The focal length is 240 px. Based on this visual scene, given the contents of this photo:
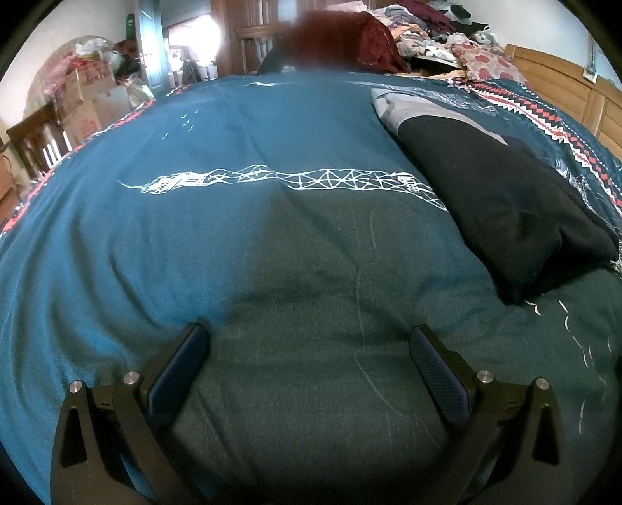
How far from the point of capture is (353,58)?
1020 mm

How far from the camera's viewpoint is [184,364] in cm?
8.0

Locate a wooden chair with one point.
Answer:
(39,136)

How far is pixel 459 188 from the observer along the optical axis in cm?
15.2

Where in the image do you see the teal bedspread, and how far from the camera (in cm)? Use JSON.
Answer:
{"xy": [241, 232], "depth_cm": 13.4}

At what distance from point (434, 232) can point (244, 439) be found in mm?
148

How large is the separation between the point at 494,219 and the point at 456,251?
3.9 centimetres

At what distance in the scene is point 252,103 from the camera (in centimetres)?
36.5

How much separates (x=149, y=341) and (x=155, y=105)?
85.6 cm

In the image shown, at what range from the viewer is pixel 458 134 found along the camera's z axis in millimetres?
187

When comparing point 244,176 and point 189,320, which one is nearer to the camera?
point 189,320

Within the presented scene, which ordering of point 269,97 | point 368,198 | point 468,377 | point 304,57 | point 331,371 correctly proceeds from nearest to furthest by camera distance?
point 468,377
point 331,371
point 368,198
point 269,97
point 304,57

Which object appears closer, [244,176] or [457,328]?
[457,328]

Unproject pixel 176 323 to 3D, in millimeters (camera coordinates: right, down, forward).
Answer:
(-63, 30, 98)

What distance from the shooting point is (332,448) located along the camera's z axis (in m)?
0.067

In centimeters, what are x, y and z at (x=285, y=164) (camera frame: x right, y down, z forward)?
(-2.2, -8.0, 19.1)

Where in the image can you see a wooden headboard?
(575,101)

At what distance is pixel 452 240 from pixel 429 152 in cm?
10.5

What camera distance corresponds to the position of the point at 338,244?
129 millimetres

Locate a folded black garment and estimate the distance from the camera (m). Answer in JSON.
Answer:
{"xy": [501, 202], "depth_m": 0.122}

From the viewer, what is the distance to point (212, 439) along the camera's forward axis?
67 millimetres
